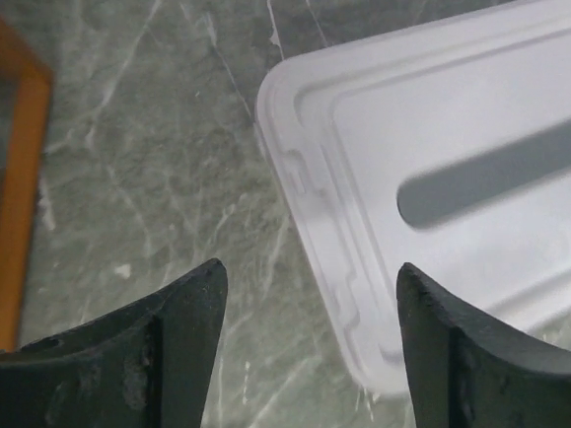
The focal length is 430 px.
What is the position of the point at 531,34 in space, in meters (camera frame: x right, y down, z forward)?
(0.166, -0.122, 0.271)

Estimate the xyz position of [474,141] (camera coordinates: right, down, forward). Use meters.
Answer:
(0.122, -0.047, 0.263)

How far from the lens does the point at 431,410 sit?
9.7 cm

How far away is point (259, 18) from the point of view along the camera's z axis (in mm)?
408

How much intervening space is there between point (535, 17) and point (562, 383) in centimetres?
31.2

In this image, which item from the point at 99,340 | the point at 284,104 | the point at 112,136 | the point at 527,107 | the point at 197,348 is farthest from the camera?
the point at 112,136

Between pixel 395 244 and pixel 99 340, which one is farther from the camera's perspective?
pixel 395 244

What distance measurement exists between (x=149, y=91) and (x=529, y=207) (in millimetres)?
323

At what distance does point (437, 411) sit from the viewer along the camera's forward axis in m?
0.091

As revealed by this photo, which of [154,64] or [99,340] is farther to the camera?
[154,64]

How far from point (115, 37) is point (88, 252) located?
0.188m

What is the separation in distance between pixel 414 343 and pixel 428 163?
0.547 feet

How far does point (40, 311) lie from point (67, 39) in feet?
0.752

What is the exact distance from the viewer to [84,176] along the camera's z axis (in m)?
0.377

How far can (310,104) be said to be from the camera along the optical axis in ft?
0.814

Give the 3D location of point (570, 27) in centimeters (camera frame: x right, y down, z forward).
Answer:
(19.9, -13.1, 27.8)

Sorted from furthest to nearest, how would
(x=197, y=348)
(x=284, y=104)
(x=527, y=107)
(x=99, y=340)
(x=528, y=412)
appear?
(x=527, y=107) → (x=284, y=104) → (x=197, y=348) → (x=99, y=340) → (x=528, y=412)

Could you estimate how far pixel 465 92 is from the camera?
26.2 centimetres

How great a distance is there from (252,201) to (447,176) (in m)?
0.190

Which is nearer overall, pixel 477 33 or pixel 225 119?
pixel 477 33

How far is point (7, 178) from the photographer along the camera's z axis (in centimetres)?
34.7

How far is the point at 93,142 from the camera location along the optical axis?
1.247 feet

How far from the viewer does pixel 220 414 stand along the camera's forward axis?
38.1 centimetres
